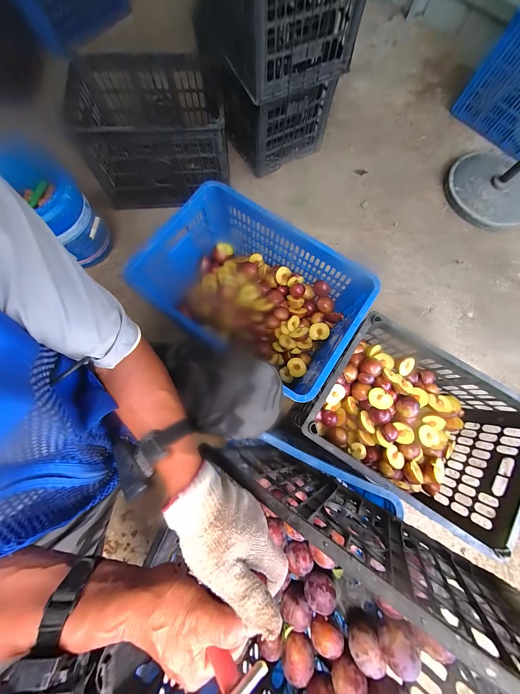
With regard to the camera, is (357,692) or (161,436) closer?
(161,436)

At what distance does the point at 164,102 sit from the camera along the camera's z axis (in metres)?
0.782

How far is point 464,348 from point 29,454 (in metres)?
1.232

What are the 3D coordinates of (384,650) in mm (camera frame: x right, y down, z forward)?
(189, 461, 339)

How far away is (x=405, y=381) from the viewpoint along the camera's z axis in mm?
632

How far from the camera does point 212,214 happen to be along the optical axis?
0.663m

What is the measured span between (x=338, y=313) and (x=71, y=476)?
0.676 metres

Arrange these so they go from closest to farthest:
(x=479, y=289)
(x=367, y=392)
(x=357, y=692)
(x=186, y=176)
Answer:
(x=357, y=692) → (x=367, y=392) → (x=186, y=176) → (x=479, y=289)

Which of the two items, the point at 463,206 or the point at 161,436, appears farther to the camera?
the point at 463,206

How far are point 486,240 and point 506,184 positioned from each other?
278 millimetres

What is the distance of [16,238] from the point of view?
0.160 m

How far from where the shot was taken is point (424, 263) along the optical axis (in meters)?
0.958

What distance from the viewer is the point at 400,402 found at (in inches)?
24.78

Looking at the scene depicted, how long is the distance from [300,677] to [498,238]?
1613 millimetres

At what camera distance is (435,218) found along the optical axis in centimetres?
101.5

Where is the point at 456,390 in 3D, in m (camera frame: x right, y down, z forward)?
(0.570, 0.126, 0.648)

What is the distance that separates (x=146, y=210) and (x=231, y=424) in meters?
0.982

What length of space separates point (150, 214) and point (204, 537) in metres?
1.068

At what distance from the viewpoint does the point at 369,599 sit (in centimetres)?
41.1

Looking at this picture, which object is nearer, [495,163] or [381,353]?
[381,353]

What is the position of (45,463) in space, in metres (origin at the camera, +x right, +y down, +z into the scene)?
(-0.225, 0.122, 0.234)

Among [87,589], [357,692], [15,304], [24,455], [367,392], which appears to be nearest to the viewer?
[15,304]

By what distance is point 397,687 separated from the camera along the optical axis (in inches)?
13.38
